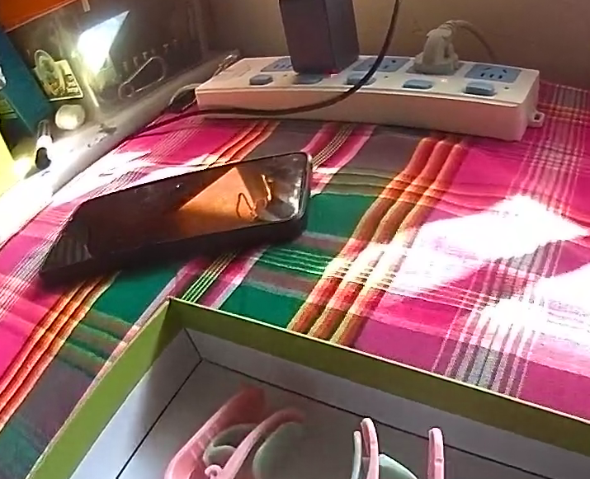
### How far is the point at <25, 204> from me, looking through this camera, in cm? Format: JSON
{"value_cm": 39.3}

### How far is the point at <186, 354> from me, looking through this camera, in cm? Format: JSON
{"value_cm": 19.0}

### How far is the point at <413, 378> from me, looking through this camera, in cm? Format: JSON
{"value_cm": 13.3}

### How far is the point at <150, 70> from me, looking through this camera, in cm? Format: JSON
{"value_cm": 52.0}

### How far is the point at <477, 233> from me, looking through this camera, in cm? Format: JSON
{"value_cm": 22.4}

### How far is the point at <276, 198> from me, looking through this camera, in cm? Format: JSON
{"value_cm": 26.2}

